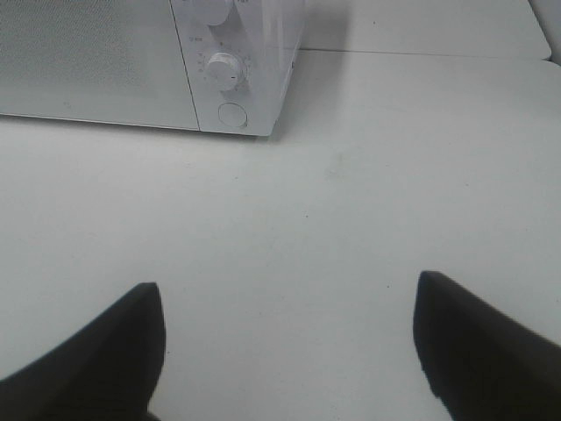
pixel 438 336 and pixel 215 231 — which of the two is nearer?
pixel 438 336

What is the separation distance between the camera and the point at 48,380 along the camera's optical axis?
0.067 metres

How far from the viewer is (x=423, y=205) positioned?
1.580ft

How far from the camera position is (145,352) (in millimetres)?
115

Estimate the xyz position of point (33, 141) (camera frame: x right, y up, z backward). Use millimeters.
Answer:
(-311, 66, -557)

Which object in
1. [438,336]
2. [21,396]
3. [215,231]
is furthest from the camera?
[215,231]

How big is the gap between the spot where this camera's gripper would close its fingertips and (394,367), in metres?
0.277

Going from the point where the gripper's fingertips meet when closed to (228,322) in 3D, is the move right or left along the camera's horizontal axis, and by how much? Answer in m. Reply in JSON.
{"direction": "left", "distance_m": 0.046}

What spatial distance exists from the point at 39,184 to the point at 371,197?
0.377 m

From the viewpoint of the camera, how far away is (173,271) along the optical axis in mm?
423

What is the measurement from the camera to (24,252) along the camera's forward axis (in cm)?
44.0

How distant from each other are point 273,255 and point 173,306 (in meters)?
0.105

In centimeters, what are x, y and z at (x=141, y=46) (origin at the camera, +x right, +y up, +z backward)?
(-15.2, 16.1, -48.3)

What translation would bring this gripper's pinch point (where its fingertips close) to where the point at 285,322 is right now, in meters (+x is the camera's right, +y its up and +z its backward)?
(0.004, -0.081, -0.265)

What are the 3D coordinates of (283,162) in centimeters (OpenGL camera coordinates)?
(0.3, 3.8, -53.1)

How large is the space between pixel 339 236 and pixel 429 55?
16.09 inches

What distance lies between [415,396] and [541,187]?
300mm

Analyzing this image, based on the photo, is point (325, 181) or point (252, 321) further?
point (325, 181)

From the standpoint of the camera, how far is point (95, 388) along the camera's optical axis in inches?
3.42

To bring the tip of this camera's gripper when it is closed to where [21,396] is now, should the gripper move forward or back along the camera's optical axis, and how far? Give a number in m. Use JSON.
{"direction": "back", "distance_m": 0.058}

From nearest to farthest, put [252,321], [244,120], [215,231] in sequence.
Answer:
1. [252,321]
2. [215,231]
3. [244,120]

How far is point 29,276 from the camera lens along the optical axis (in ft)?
1.376

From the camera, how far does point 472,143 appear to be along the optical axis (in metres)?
0.556

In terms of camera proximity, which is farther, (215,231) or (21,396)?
(215,231)

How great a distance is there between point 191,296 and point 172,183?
0.500 ft

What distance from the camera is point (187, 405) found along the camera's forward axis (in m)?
0.338

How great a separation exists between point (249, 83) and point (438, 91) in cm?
30.3
